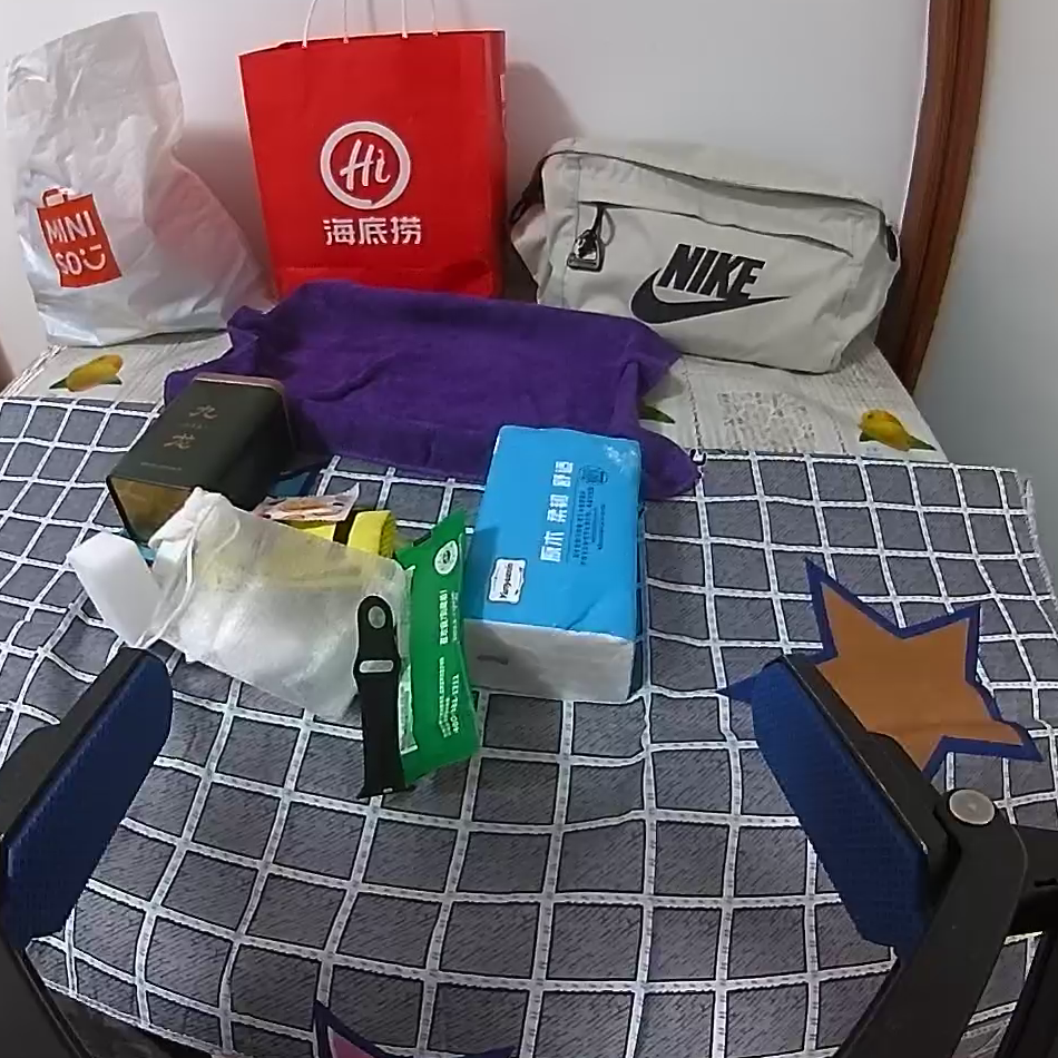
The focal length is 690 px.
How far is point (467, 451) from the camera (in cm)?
45.9
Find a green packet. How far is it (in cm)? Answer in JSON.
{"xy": [439, 733], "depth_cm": 27.6}
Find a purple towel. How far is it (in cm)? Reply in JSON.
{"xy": [395, 376], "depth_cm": 57.2}
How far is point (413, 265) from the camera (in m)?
0.637
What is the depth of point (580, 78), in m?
0.625
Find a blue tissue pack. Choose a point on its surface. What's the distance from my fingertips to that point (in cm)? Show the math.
Where the fingertips would meet: pixel (468, 646), depth ~ 12.9 cm
Blue tissue pack: pixel (550, 597), depth ~ 31.5 cm
Forward = object depth - fingertip depth = 31.5 - 12.9 = 18.6 cm
Right of the fingertips ~ 4.0 cm
Down from the fingertips ~ 2.9 cm
Total distance = sqrt(forward**2 + right**2 + down**2) = sqrt(18.6**2 + 4.0**2 + 2.9**2) = 19.2 cm
